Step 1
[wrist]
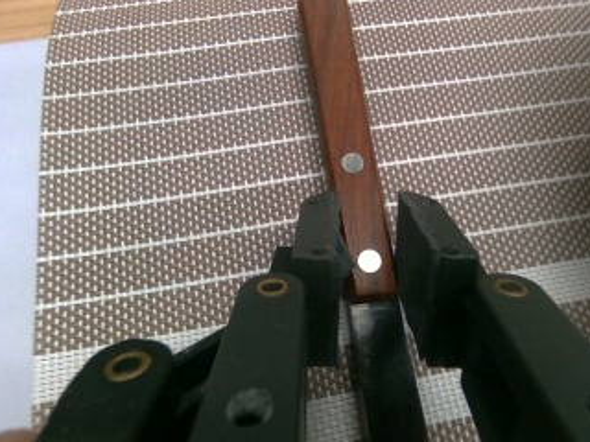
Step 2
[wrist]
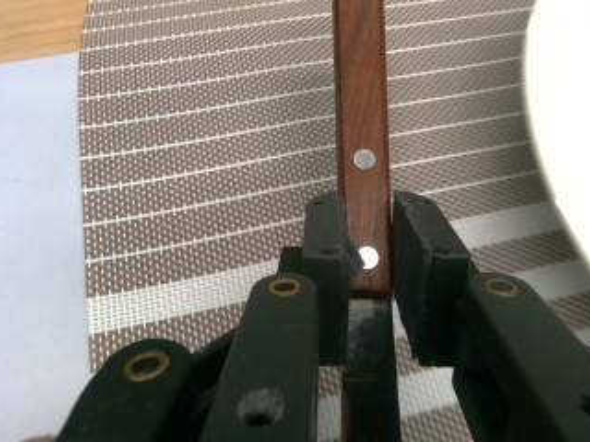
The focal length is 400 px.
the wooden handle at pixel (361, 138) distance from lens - 3.9 in
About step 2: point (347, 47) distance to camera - 4.3 in
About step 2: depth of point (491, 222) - 5.4 in
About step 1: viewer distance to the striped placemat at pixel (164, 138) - 5.0 in
